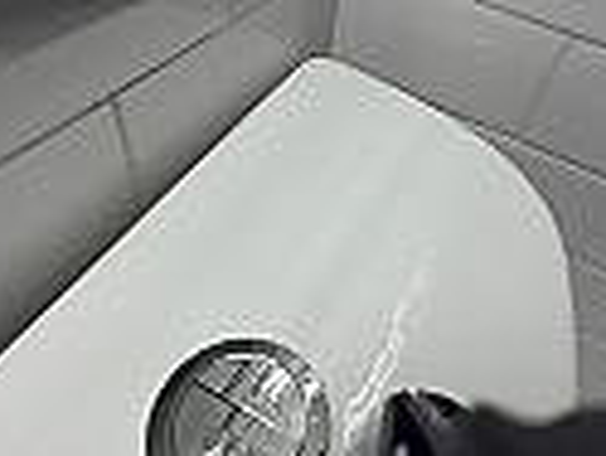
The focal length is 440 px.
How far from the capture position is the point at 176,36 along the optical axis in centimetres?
20.6

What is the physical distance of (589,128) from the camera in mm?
287

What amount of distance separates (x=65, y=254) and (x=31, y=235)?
23 millimetres

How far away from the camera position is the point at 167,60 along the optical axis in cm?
20.8

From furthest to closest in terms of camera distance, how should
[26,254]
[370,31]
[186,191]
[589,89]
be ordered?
[370,31] > [589,89] > [186,191] > [26,254]

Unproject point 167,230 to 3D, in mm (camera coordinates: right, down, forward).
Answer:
(-63, 1, 209)

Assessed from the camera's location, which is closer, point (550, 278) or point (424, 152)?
point (550, 278)

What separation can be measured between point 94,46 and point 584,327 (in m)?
0.439

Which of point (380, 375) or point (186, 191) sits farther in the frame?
point (186, 191)

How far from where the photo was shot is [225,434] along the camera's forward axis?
150 mm

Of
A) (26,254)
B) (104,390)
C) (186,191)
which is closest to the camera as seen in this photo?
(104,390)

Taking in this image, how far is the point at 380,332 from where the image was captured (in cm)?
18.0

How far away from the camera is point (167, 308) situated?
0.601 ft

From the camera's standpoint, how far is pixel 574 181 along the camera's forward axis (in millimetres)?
314

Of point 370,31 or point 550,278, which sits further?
point 370,31

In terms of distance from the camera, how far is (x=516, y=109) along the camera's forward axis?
0.308 m

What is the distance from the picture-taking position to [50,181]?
18.1 centimetres

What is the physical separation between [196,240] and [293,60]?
170mm

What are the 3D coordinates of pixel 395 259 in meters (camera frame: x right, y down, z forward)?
(0.044, 0.015, 0.205)

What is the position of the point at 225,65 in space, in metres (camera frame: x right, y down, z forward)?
(-0.043, -0.090, 0.248)

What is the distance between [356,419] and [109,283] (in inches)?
4.58

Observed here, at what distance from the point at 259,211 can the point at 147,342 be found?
3.18 inches

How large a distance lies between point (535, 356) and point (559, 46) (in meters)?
0.205
